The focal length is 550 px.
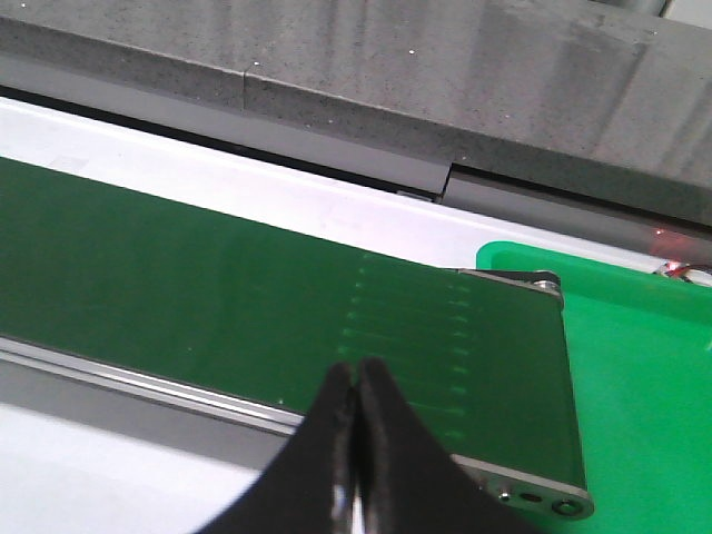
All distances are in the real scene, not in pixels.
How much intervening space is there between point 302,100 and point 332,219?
11.9 centimetres

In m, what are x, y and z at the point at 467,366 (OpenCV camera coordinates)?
(0.071, 0.069, 0.338)

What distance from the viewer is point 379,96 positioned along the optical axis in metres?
0.545

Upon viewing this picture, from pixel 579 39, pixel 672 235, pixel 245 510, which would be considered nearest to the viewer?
pixel 245 510

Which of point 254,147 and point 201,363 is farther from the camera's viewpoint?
point 254,147

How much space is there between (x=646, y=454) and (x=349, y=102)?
381 millimetres

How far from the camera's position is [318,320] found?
0.347 metres

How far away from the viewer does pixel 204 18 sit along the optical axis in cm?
61.2

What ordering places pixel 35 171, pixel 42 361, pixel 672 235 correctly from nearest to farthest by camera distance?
pixel 42 361
pixel 35 171
pixel 672 235

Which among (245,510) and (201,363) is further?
(201,363)

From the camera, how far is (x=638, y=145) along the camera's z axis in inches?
21.90

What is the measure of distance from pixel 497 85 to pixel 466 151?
130 mm

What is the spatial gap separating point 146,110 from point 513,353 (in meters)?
0.444

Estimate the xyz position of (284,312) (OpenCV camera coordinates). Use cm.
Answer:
(-4.3, 3.7, 34.7)

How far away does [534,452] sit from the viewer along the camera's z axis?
30.0cm

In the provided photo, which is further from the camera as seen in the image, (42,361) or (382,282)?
(382,282)

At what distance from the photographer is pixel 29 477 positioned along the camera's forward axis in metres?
0.311

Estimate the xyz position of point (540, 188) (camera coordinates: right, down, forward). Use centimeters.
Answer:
(19.2, -6.7, 56.2)

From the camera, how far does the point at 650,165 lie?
20.81 inches

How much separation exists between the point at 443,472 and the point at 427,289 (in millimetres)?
313

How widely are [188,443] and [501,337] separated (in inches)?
8.25

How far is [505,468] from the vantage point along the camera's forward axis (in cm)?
29.0

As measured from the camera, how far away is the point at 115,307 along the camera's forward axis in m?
0.328
